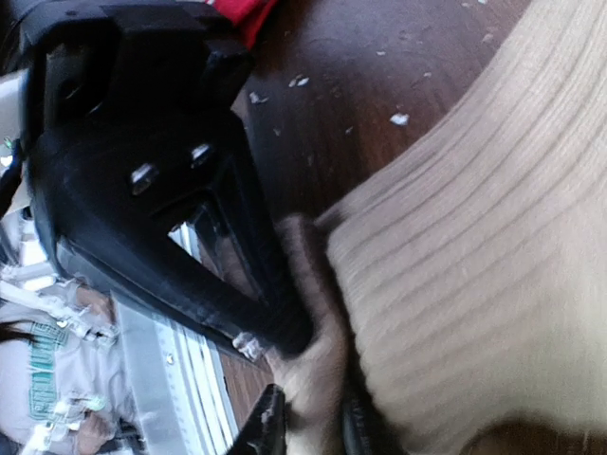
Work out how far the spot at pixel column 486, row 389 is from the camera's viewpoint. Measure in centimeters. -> 6.3
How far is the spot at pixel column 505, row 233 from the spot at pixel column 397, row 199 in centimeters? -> 3.1
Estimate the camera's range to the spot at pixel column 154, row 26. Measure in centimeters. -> 6.7
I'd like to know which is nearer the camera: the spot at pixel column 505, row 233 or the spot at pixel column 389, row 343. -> spot at pixel column 505, row 233
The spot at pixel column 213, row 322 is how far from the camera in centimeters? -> 8.2
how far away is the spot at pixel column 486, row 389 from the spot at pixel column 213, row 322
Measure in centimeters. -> 7.2
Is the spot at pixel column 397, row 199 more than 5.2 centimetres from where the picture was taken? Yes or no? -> Yes.
